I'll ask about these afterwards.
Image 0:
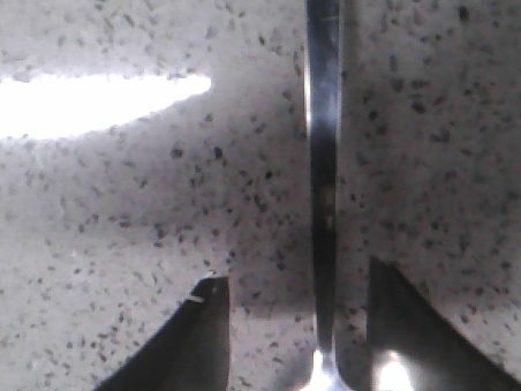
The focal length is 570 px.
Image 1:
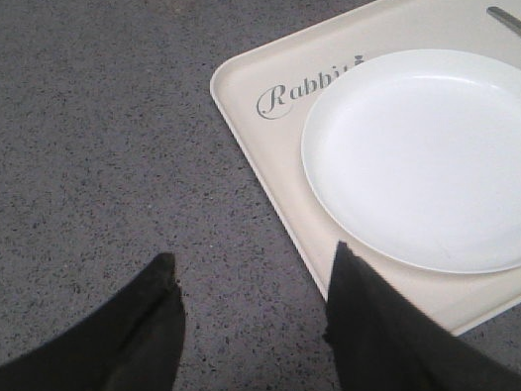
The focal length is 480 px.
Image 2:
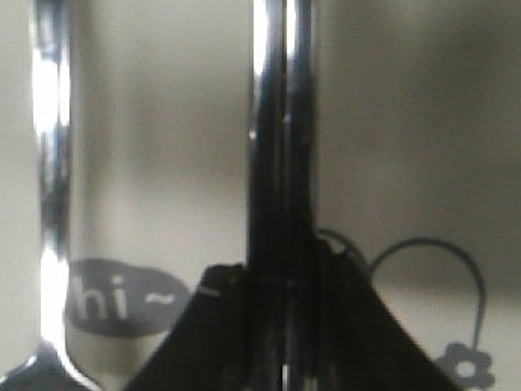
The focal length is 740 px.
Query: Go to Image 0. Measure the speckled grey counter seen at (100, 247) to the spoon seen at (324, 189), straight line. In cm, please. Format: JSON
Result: {"result_cm": 5.3}
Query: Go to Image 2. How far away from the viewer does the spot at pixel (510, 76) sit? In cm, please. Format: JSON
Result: {"result_cm": 13.0}
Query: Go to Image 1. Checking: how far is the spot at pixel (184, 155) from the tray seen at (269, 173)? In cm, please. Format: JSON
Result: {"result_cm": 6.8}
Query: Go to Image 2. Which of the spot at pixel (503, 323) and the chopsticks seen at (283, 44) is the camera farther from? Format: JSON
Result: {"result": "spot at pixel (503, 323)"}
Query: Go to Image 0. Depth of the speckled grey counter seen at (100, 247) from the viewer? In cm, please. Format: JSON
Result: {"result_cm": 13.5}
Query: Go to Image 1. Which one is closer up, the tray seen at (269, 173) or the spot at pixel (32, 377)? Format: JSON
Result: {"result": "spot at pixel (32, 377)"}
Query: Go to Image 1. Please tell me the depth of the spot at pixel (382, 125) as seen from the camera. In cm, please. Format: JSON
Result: {"result_cm": 35.9}
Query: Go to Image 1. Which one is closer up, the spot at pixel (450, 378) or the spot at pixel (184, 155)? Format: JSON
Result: {"result": "spot at pixel (450, 378)"}
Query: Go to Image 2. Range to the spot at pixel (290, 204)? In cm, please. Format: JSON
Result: {"result_cm": 11.6}
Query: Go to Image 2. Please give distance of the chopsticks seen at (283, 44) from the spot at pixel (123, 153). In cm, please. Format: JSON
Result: {"result_cm": 5.0}
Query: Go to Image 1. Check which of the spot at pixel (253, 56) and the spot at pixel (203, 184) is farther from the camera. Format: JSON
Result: {"result": "spot at pixel (253, 56)"}
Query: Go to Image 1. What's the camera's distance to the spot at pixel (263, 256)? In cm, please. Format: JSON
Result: {"result_cm": 31.6}
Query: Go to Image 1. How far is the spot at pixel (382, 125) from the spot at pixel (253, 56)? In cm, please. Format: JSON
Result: {"result_cm": 12.5}
